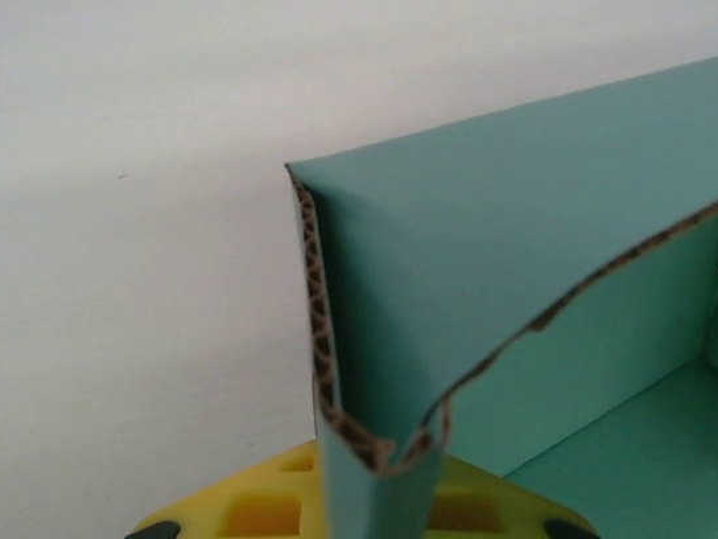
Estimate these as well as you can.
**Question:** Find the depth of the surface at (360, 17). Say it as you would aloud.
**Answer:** twenty-six centimetres

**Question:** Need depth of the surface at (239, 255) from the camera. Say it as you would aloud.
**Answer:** nineteen centimetres

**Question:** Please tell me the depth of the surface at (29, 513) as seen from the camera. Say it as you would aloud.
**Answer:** fourteen centimetres

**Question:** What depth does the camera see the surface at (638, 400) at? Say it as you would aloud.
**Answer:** sixteen centimetres

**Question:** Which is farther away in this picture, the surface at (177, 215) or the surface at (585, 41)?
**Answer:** the surface at (585, 41)

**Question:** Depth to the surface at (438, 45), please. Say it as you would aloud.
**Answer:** twenty-five centimetres

